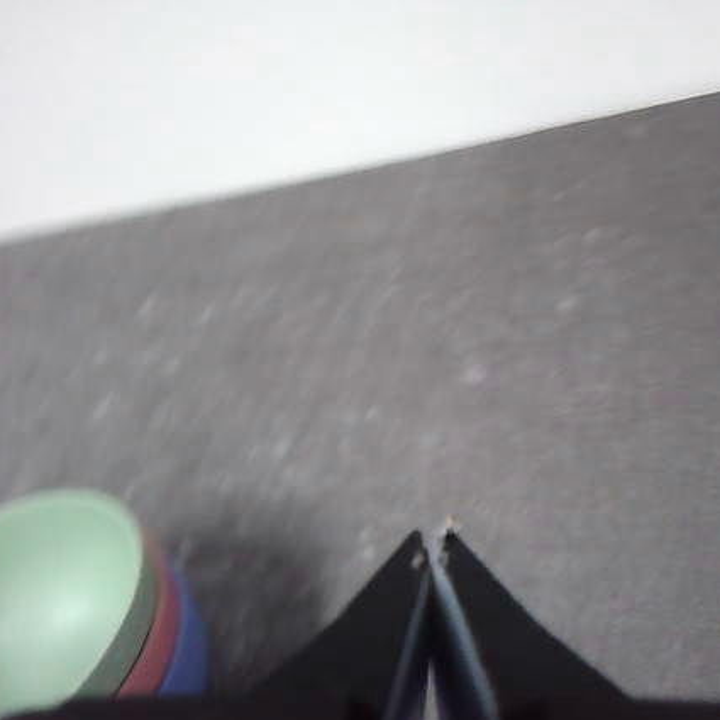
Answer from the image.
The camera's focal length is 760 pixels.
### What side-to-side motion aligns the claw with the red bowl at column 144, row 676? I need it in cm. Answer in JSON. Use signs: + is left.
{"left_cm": 12.2}

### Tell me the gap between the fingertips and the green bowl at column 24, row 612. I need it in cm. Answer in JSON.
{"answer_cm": 35.9}

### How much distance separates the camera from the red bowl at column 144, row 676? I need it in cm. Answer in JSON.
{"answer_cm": 32.8}

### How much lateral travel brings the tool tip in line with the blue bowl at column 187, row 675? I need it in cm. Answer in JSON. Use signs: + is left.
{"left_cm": 11.3}

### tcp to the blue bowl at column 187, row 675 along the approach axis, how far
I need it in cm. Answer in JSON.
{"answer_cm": 17.0}

